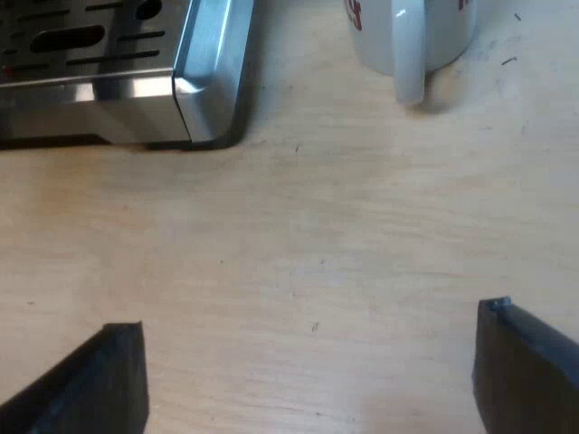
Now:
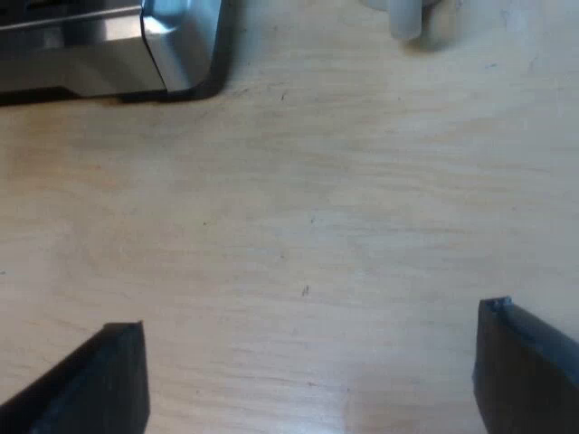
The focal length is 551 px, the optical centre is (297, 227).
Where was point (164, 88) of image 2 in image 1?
[189, 139]
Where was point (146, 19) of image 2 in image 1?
[177, 80]
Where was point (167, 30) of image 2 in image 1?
[196, 90]
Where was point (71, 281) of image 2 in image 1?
[96, 313]
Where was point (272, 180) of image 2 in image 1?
[286, 224]
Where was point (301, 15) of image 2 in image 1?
[315, 77]
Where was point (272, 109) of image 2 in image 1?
[287, 160]
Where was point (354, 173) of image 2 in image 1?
[361, 219]
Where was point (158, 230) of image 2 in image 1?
[179, 267]
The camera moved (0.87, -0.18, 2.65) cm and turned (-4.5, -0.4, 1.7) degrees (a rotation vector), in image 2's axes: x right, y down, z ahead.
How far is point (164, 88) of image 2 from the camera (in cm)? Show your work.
In image 1: (189, 139)
Lens distortion: small
With the camera's turn undone = (189, 139) rotated by (4.5, 0.4, -1.7) degrees = (188, 97)
Parallax in x = 188 - 164 = 24 px
Pixels from centre = 188 - 297 = -109 px
Depth = (focal length × move right - pixels from centre × move ahead) / parallax = (551 × 0.87 - (-109) × 2.65) / 24 = (479.37 - (-288.85)) / 24 = 768.22 / 24 = 32.0 cm
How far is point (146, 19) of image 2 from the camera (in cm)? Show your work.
In image 1: (177, 80)
Lens distortion: small
With the camera's turn undone = (177, 80) rotated by (4.5, 0.4, -1.7) degrees = (173, 37)
Parallax in x = 173 - 146 = 27 px
Pixels from centre = 173 - 297 = -124 px
Depth = (focal length × move right - pixels from centre × move ahead) / parallax = (551 × 0.87 - (-124) × 2.65) / 27 = (479.37 - (-328.6)) / 27 = 807.97 / 27 = 29.9 cm
